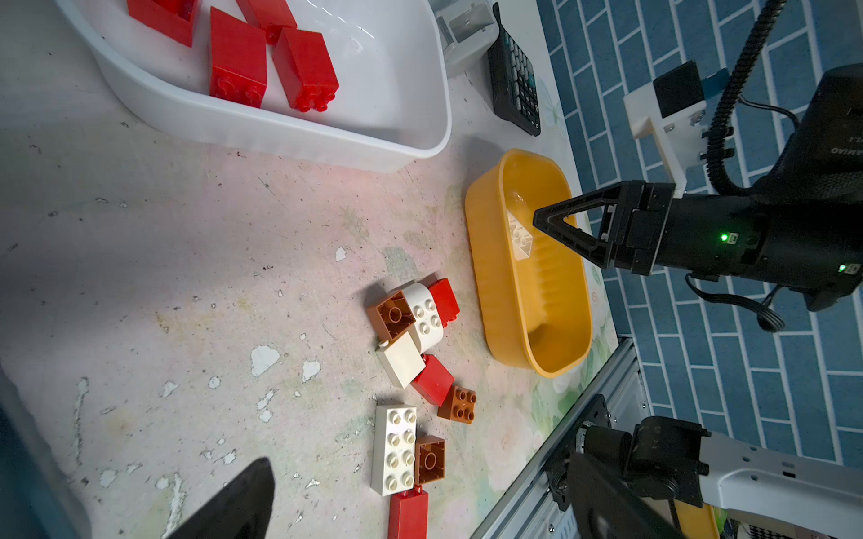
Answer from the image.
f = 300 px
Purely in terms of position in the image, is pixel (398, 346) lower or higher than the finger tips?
Higher.
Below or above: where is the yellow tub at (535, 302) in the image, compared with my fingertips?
Above.
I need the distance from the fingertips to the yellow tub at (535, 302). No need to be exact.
399mm.
